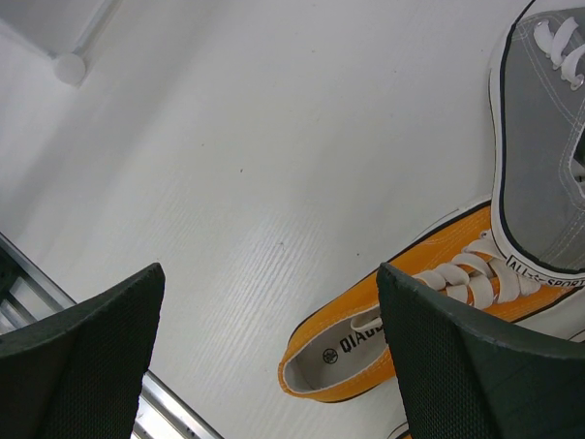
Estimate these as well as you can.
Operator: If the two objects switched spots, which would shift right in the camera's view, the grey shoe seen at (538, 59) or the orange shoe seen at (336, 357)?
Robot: the orange shoe
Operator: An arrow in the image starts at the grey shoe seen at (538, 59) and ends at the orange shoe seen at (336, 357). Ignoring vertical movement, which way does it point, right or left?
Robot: left
